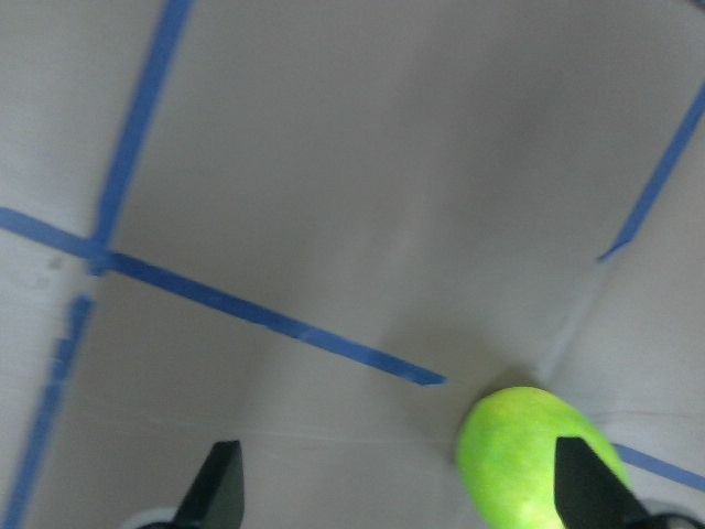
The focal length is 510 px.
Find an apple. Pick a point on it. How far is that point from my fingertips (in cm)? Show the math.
Where the fingertips would meet: pixel (395, 449), depth ≈ 16.0 cm
Apple: pixel (510, 432), depth ≈ 25.4 cm
Ahead = object depth − fingertip depth = 25.4 − 16.0 = 9.4 cm
Right of the fingertips ≈ 6.5 cm
Down from the fingertips ≈ 2.5 cm
Total distance = √(ahead² + right² + down²) = √(9.4² + 6.5² + 2.5²) = 11.7 cm
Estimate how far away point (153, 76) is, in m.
0.218
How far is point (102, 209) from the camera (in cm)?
23.0
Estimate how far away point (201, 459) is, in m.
0.272
